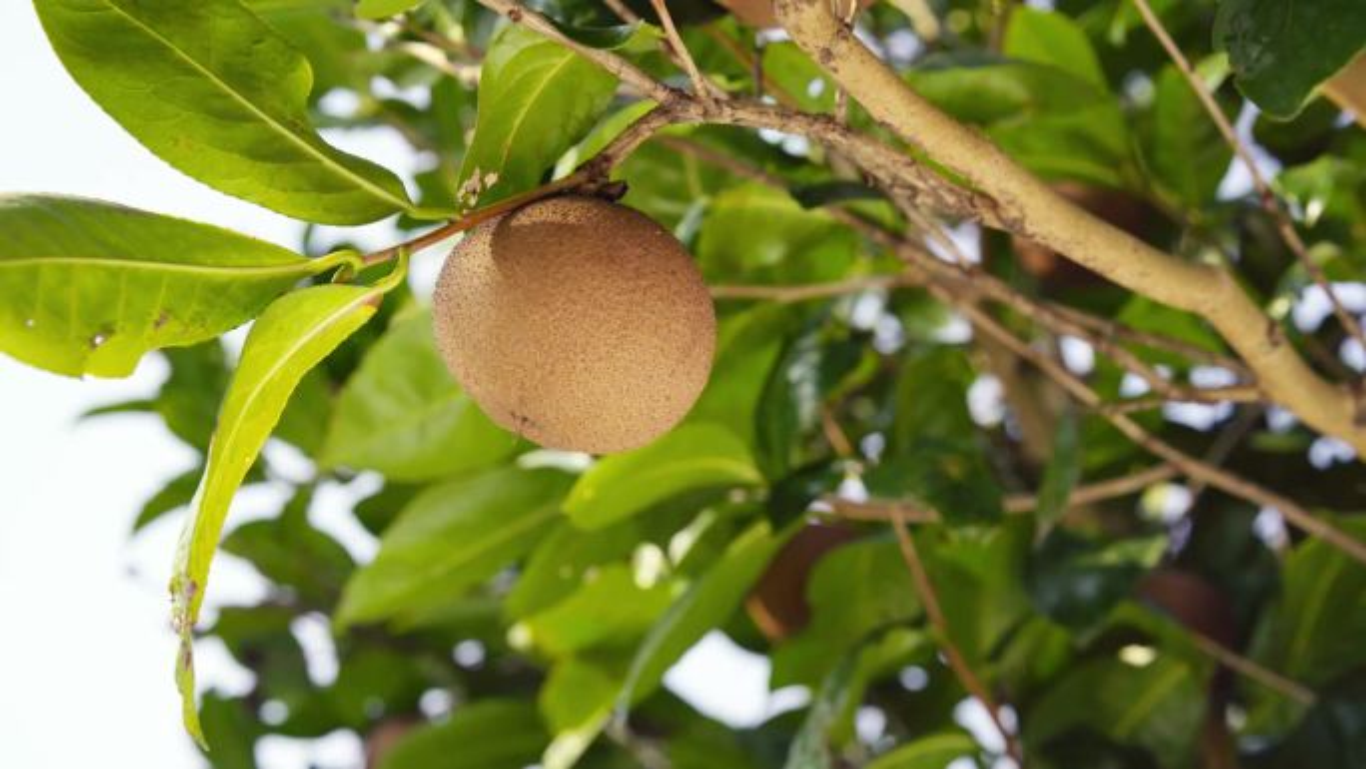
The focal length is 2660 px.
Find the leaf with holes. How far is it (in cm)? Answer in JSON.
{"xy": [252, 428], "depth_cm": 56.5}
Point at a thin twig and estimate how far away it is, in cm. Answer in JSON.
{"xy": [1013, 500], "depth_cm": 88.8}
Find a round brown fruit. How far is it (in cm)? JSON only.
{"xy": [576, 324], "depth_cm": 58.3}
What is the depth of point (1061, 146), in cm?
91.6
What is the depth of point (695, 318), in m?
0.60
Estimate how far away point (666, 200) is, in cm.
88.9
